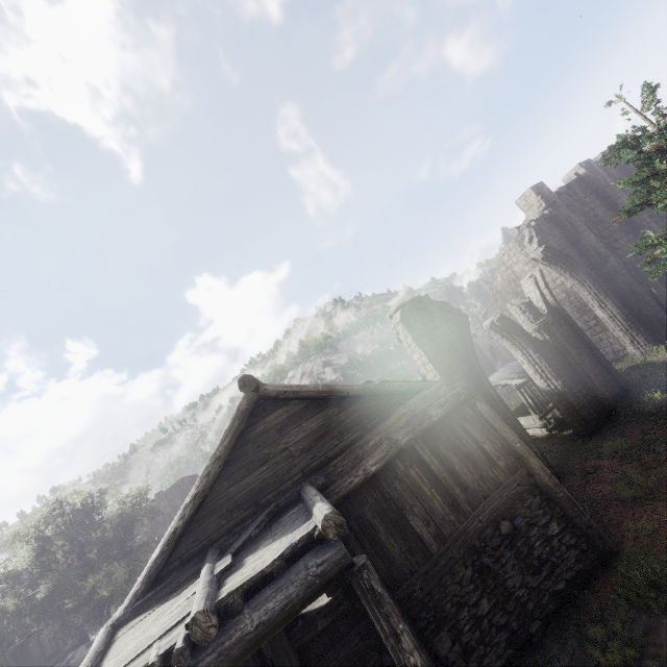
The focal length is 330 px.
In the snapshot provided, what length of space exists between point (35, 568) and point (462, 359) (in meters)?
26.7

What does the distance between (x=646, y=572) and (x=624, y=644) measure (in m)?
1.39

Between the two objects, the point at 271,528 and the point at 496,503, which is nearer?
the point at 271,528

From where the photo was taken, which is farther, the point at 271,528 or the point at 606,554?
the point at 606,554

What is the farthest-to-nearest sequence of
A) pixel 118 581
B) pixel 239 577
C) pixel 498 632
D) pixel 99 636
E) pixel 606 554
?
pixel 118 581 → pixel 606 554 → pixel 498 632 → pixel 99 636 → pixel 239 577

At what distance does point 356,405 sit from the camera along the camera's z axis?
847cm

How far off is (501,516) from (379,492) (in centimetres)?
297

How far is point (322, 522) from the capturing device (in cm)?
546

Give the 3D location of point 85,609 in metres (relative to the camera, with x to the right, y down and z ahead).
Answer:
(-13.13, 14.62, 17.69)

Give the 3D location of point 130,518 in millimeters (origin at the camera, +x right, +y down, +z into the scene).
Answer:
(-12185, 11120, 20047)

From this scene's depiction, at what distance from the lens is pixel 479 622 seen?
7062mm

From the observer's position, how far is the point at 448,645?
676cm

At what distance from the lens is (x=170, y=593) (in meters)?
6.56

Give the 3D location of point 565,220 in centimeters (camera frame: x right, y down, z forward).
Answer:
(1355, -661, 1948)

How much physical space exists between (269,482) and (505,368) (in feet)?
55.7

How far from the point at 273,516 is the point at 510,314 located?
24900mm

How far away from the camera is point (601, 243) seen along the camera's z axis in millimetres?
20188

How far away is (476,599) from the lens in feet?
23.6

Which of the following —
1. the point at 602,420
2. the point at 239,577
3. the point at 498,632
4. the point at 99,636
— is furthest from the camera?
the point at 602,420

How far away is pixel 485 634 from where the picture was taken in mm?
6992

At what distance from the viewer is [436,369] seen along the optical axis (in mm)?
12281

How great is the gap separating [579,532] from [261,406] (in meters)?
8.15

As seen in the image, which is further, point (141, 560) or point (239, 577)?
point (141, 560)
